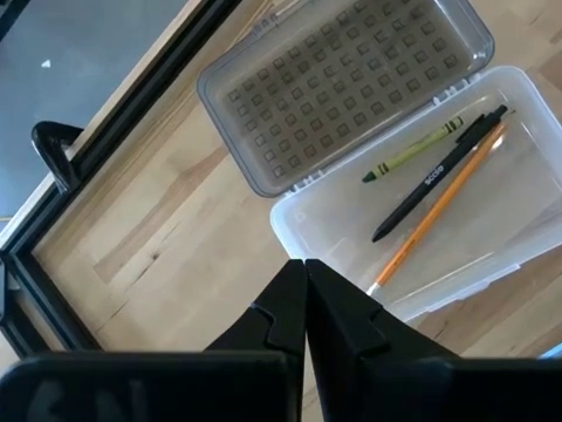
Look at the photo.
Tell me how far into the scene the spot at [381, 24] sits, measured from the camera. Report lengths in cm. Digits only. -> 33.1
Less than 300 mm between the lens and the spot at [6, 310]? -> no
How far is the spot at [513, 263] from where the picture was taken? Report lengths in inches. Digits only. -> 11.9
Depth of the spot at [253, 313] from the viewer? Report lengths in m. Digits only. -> 0.072
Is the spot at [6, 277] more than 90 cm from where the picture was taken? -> no
